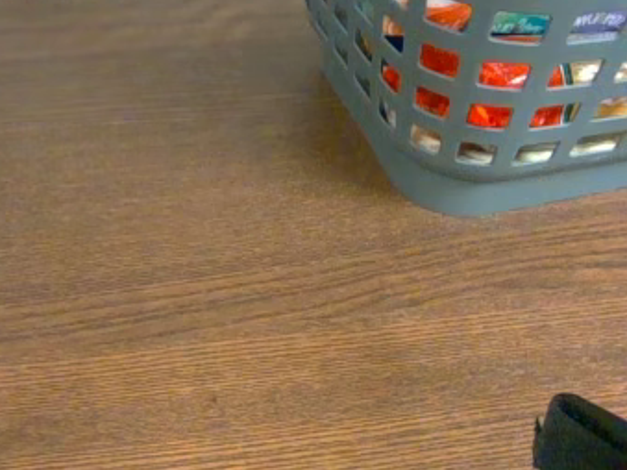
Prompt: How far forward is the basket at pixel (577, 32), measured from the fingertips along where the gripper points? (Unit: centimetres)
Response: 19.0 centimetres more.

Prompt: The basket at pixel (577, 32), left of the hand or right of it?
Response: Right, I think.

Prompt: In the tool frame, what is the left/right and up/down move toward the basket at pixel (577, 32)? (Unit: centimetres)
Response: Move the gripper 14.1 centimetres right and 3.2 centimetres up.

